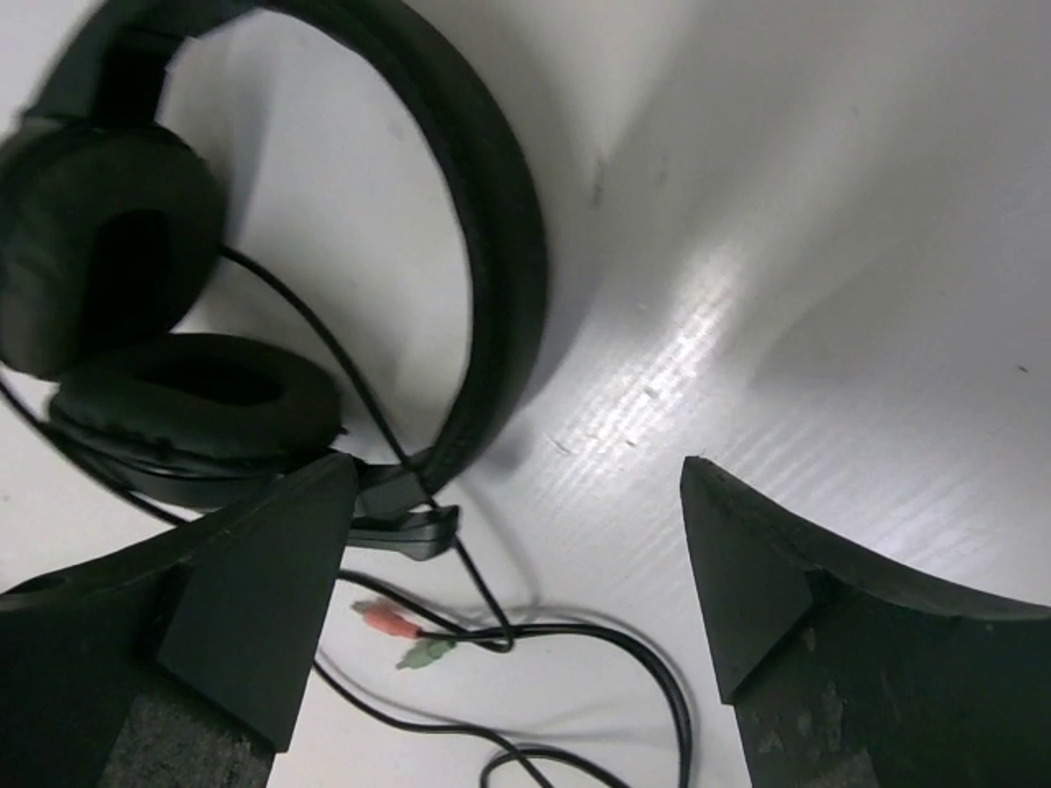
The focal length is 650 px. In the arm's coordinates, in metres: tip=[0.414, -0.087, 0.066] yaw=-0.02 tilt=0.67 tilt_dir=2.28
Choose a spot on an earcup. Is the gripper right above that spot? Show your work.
Earcup: at (110, 214)
Where the gripper would land: (599, 398)
Offset right in the picture ≈ -0.135 m
Offset up in the picture ≈ 0.051 m
Picture right, in the arm's axes = (cos(yaw), sin(yaw)) = (cos(-0.02), sin(-0.02)) = (1.000, -0.020)
Picture up, in the arm's axes = (-sin(yaw), cos(yaw)) = (0.020, 1.000)
Move = offset right × picture right + offset up × picture up = -0.135 × (1.000, -0.020) + 0.051 × (0.020, 1.000) = (-0.134, 0.054) m
Target = tip + move = (0.414, -0.087) + (-0.134, 0.054) = (0.280, -0.033) m
Length of the move = √((-0.134)² + 0.054²) = 0.144 m
Lined up (within 0.02 m)? 0.144 ≥ 0.02, so no
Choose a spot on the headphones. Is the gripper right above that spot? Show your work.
Headphones: at (191, 419)
Where the gripper would land: (599, 398)
Offset right in the picture ≈ -0.105 m
Offset up in the picture ≈ -0.005 m
Picture right, in the arm's axes = (cos(yaw), sin(yaw)) = (cos(-0.02), sin(-0.02)) = (1.000, -0.020)
Picture up, in the arm's axes = (-sin(yaw), cos(yaw)) = (0.020, 1.000)
Move = offset right × picture right + offset up × picture up = -0.105 × (1.000, -0.020) + (-0.005) × (0.020, 1.000) = (-0.105, -0.003) m
Target = tip + move = (0.414, -0.087) + (-0.105, -0.003) = (0.309, -0.090) m
Length of the move = √((-0.105)² + (-0.003)²) = 0.105 m
Lined up (within 0.02 m)? 0.105 ≥ 0.02, so no
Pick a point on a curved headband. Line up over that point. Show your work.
Curved headband: at (107, 81)
Where the gripper would land: (599, 398)
Offset right in the picture ≈ -0.137 m
Offset up in the picture ≈ 0.087 m
Picture right, in the arm's axes = (cos(yaw), sin(yaw)) = (cos(-0.02), sin(-0.02)) = (1.000, -0.020)
Picture up, in the arm's axes = (-sin(yaw), cos(yaw)) = (0.020, 1.000)
Move = offset right × picture right + offset up × picture up = -0.137 × (1.000, -0.020) + 0.087 × (0.020, 1.000) = (-0.135, 0.090) m
Target = tip + move = (0.414, -0.087) + (-0.135, 0.090) = (0.279, 0.003) m
Length of the move = √((-0.135)² + 0.090²) = 0.162 m
Lined up before moving (within 0.02 m)? 0.162 ≥ 0.02, so no
